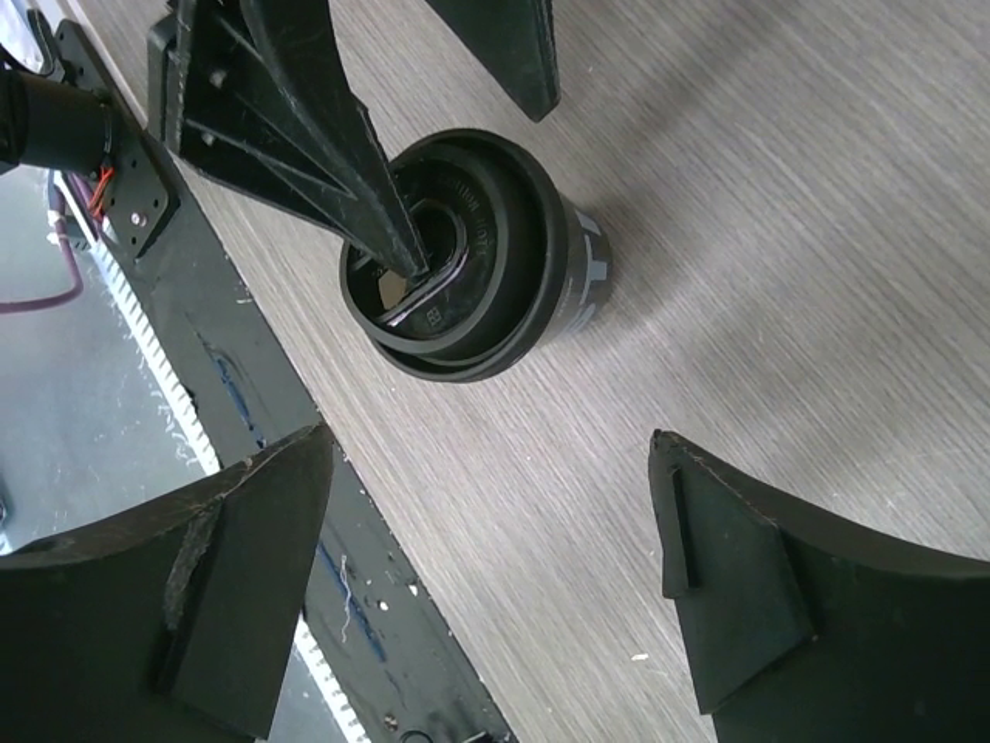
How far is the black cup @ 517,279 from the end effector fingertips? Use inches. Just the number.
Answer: 2.5
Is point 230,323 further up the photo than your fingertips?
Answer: yes
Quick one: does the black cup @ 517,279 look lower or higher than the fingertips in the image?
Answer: higher
